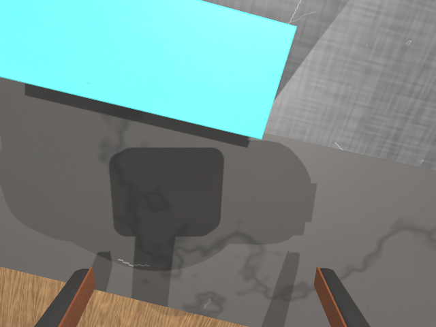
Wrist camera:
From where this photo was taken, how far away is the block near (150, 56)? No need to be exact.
about 8 cm
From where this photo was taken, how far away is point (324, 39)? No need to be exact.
about 9 cm
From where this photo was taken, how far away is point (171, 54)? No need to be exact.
about 8 cm
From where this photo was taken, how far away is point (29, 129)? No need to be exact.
about 11 cm
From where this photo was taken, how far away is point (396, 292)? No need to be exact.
about 13 cm
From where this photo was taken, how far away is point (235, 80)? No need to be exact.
about 8 cm
